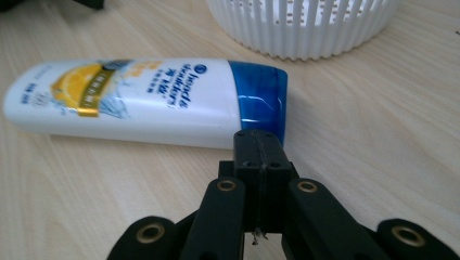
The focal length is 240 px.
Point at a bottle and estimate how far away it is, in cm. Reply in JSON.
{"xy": [173, 101], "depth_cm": 12.4}
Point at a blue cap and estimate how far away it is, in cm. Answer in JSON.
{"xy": [260, 79], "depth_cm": 12.1}
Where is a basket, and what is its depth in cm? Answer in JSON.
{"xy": [293, 29], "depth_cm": 14.0}
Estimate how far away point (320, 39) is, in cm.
14.3
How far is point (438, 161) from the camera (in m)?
0.118
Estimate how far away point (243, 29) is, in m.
0.162
